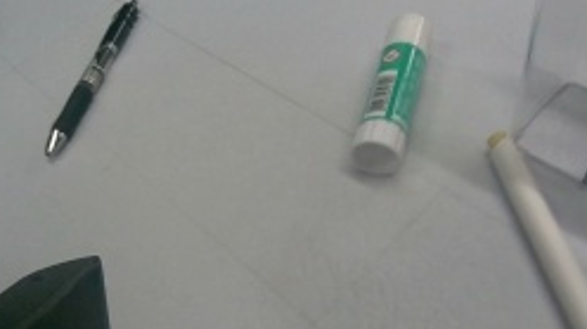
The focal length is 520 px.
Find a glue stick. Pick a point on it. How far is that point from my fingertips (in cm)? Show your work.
Where the fingertips would meet: at (356, 273), depth ≈ 11.2 cm
Glue stick: at (389, 93), depth ≈ 25.5 cm
Ahead = object depth - fingertip depth = 25.5 - 11.2 = 14.3 cm
Right of the fingertips ≈ 2.7 cm
Down from the fingertips ≈ -8.1 cm
Total distance = √(ahead² + right² + down²) = √(14.3² + 2.7² + (-8.1)²) = 16.7 cm
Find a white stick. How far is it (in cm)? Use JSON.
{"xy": [559, 280], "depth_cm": 20.8}
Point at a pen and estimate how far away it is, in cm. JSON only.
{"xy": [93, 74], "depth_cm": 33.3}
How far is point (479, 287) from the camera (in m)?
0.221
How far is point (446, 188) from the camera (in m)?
0.250
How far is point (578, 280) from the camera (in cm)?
20.4
